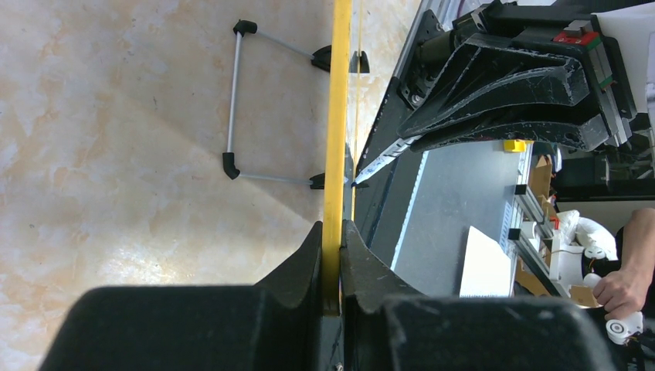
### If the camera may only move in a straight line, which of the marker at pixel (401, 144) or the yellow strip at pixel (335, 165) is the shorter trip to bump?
The yellow strip.

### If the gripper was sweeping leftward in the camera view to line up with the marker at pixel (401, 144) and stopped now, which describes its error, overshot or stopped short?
Overshot.

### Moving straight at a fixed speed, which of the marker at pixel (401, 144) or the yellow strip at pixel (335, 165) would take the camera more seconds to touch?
The marker.

